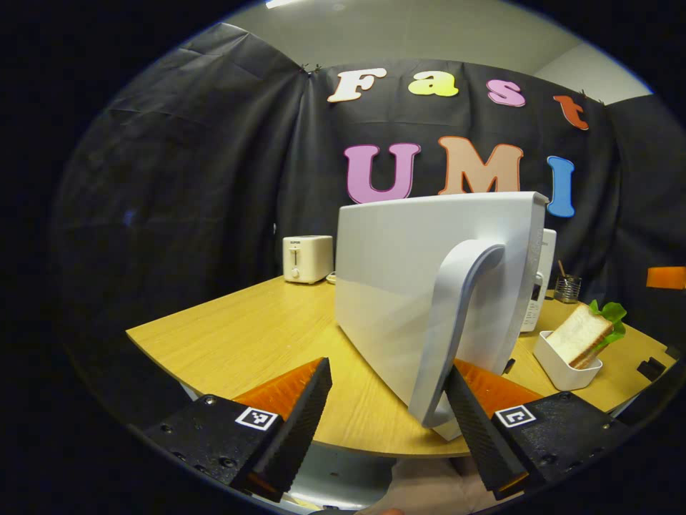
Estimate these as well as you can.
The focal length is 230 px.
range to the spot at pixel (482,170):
66.7 centimeters
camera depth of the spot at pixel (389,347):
20.6 centimeters
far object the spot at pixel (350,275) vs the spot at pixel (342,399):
The spot at pixel (350,275)
